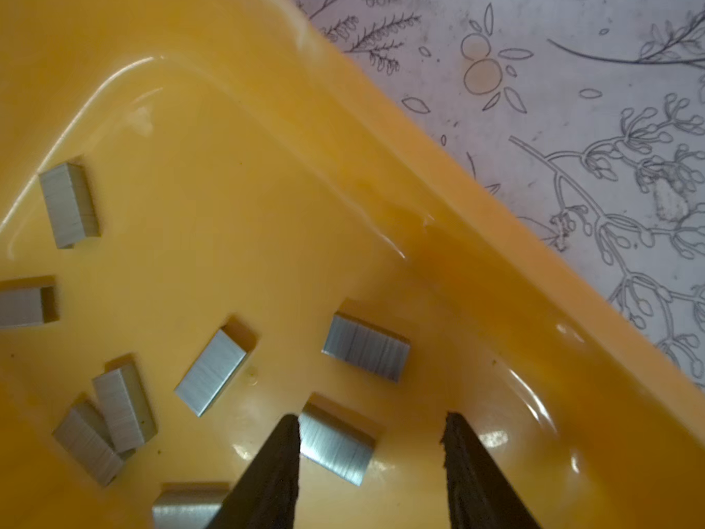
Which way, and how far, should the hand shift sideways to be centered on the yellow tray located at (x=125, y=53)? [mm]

82mm left.

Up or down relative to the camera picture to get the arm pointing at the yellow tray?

Up.

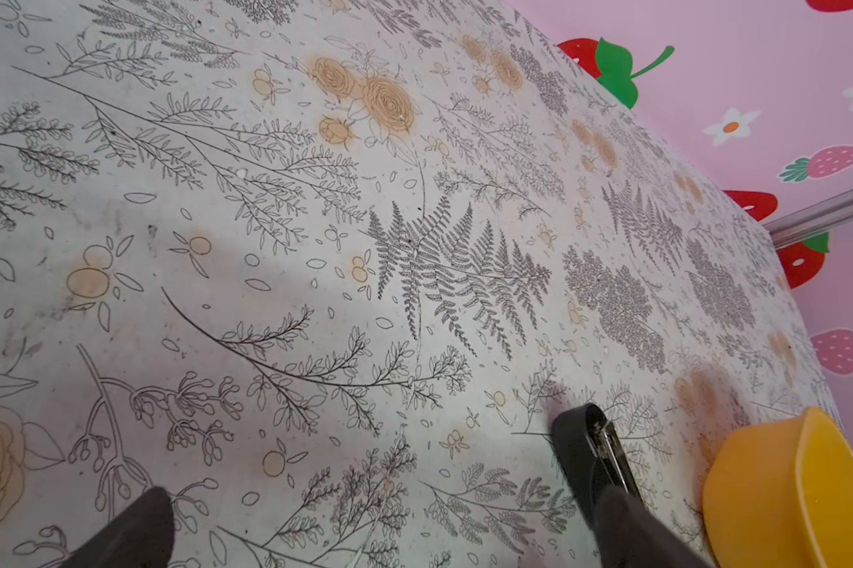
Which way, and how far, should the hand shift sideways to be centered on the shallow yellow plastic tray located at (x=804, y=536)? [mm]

251mm right.

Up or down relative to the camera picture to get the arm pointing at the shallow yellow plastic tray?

Down.

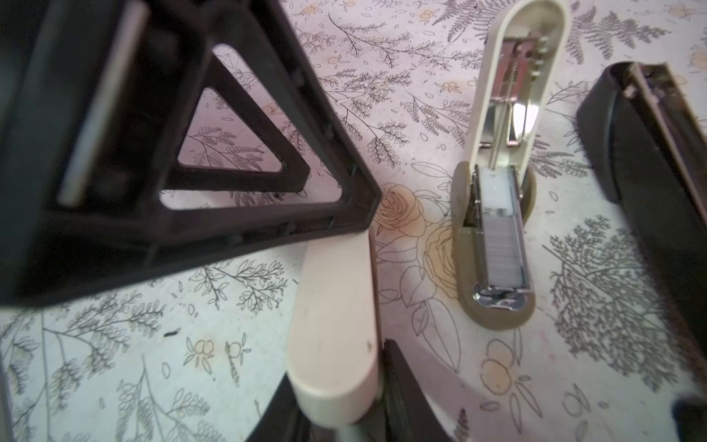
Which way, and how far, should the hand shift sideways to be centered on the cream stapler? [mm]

65mm right.

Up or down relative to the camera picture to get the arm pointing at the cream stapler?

Up.

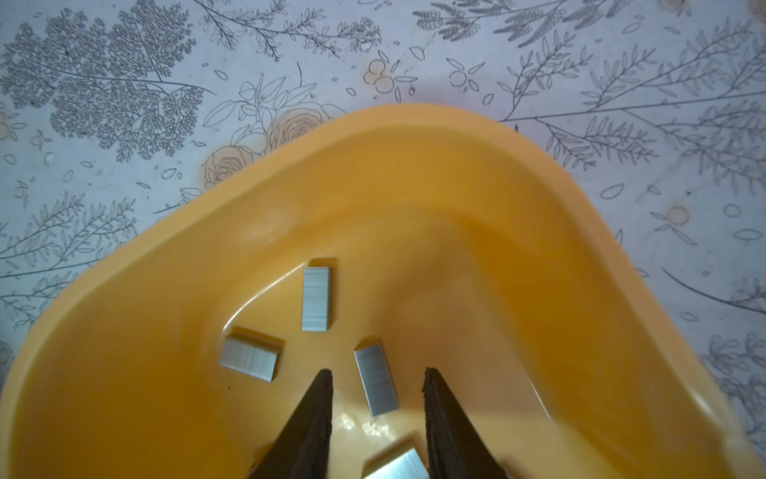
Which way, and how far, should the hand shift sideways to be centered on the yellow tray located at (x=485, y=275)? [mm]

49mm right.

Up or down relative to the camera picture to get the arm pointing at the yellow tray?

Up.

